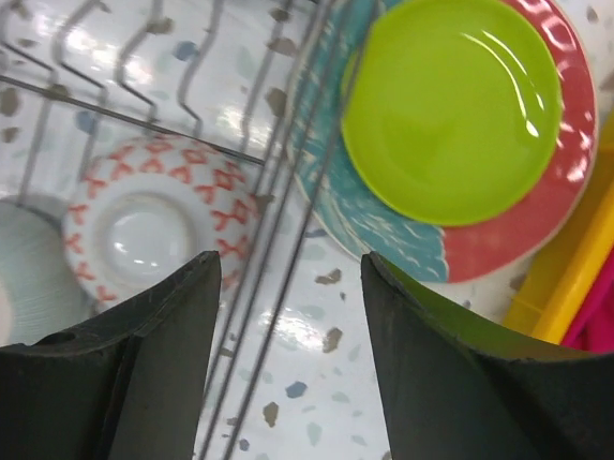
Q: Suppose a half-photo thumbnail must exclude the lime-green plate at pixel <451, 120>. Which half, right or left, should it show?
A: Left
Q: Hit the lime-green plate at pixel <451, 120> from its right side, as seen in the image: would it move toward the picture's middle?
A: Yes
